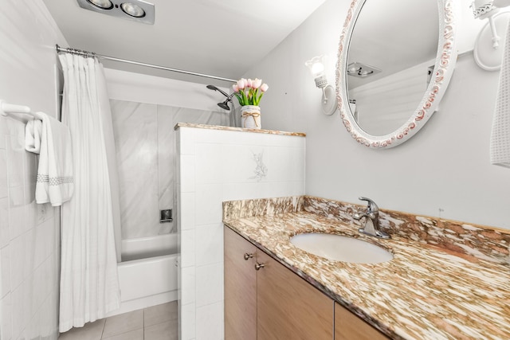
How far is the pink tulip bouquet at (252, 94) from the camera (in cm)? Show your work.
Endpoints: (232, 88), (268, 88)
True size ≈ 25.2 cm
Apparent size = 268 - 232 = 36 px
Focal length ≈ 210 px
Distance from the camera = focal length · true size / apparent size = 210 · 25.2 / 36 = 147.0 cm
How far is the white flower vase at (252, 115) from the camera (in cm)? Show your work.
Endpoints: (251, 105), (251, 129)
True size ≈ 16.5 cm
Apparent size = 129 - 105 = 24 px
Distance from the camera = focal length · true size / apparent size = 210 · 16.5 / 24 = 144.4 cm
